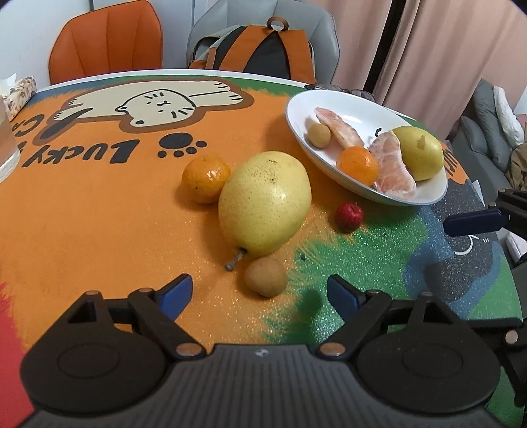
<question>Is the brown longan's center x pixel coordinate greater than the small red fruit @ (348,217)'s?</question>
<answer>no</answer>
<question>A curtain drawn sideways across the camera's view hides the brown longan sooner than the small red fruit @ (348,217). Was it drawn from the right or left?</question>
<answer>left</answer>
